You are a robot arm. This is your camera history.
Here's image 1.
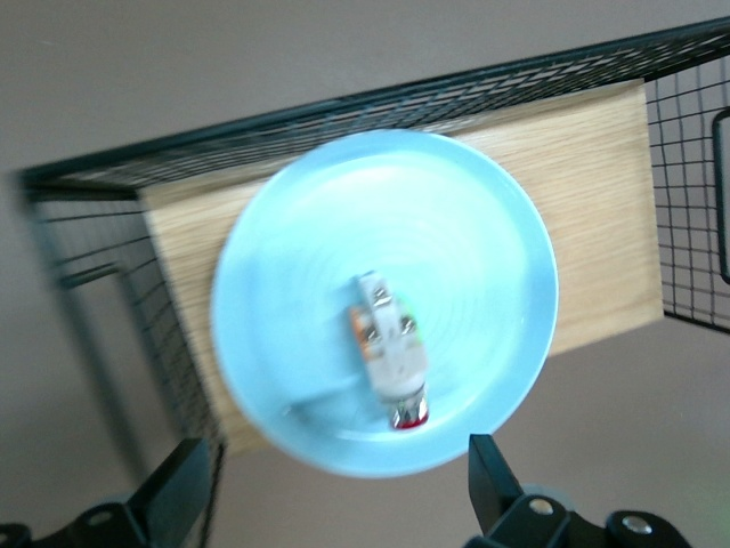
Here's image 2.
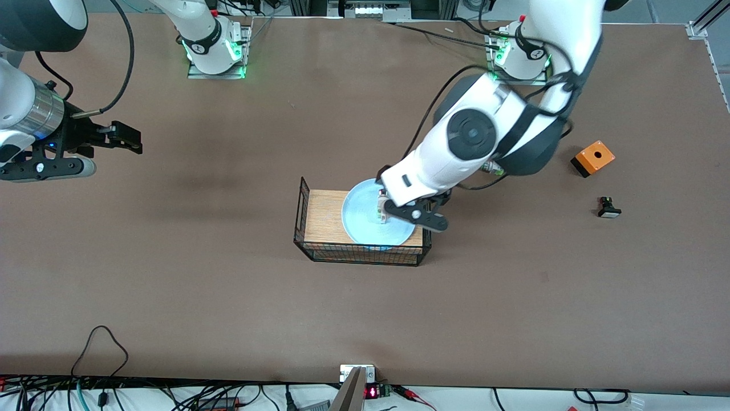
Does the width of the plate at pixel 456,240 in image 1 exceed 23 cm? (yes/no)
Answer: no
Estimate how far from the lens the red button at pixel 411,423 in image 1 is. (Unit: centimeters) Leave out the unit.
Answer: 22.9
